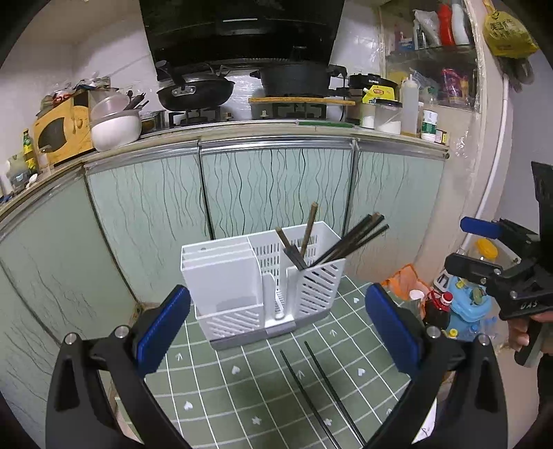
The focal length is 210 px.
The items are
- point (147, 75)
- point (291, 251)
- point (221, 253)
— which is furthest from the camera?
point (147, 75)

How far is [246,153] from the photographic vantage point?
55.7 centimetres

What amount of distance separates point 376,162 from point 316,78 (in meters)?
0.399

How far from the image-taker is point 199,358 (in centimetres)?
31.3

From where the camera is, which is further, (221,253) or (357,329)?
(357,329)

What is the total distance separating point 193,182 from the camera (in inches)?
22.77

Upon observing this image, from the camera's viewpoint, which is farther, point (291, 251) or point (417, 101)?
point (417, 101)

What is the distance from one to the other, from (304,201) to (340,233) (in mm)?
190

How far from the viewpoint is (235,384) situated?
0.903 ft

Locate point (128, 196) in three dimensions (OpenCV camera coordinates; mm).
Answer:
(-482, -105, 564)

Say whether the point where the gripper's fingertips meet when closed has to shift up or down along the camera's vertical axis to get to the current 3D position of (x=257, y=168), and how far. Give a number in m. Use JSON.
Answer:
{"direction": "up", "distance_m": 0.206}

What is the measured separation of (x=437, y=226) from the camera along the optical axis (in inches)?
28.07

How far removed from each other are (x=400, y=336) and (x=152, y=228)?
73.6cm

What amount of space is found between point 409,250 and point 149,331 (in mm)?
989

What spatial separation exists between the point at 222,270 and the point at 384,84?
99.2 cm

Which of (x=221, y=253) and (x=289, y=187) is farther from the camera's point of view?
(x=289, y=187)

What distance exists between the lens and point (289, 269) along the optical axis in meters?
0.294

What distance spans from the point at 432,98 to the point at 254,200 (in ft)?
2.602

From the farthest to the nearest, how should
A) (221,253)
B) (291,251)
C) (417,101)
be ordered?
(417,101) → (221,253) → (291,251)

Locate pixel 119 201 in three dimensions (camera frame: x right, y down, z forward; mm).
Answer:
(-527, -91, 566)

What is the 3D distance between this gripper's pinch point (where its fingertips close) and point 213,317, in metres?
0.202

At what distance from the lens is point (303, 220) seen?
2.249 ft

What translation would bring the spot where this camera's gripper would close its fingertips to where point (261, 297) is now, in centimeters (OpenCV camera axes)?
(-2.2, 6.6, 16.8)

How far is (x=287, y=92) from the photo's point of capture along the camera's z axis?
2.216 feet

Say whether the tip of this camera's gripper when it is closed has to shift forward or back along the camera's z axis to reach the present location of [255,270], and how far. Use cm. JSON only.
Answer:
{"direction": "forward", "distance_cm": 15.6}

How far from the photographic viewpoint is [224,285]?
28.7 cm

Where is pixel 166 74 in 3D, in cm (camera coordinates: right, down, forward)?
(-56.5, -79.3, 76.2)
